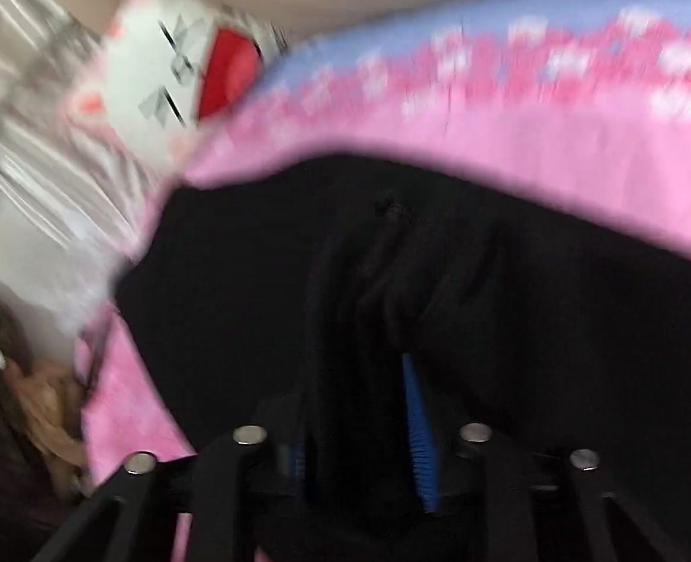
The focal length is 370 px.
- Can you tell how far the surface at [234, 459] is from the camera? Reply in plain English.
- Somewhere near 68 millimeters.
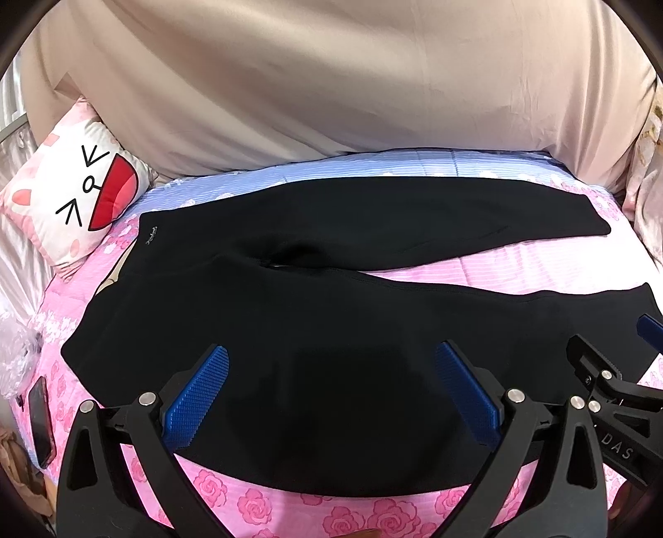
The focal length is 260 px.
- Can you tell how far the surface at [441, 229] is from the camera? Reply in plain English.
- Somewhere near 291 millimeters.
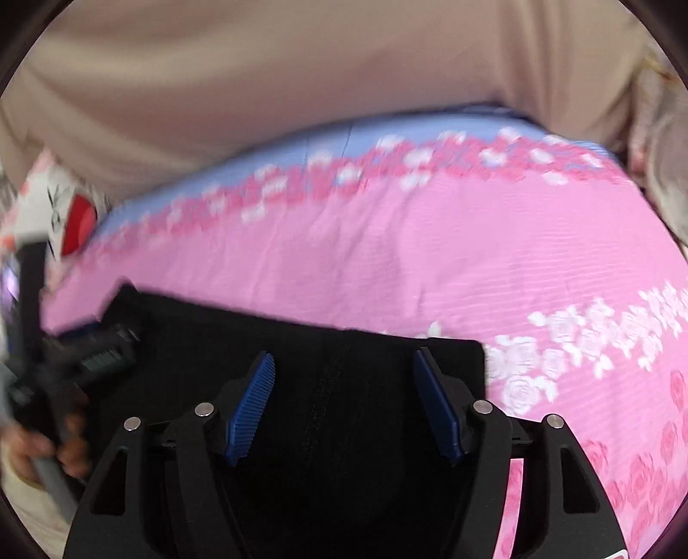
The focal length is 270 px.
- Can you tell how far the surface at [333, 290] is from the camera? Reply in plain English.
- Somewhere near 186 millimeters.
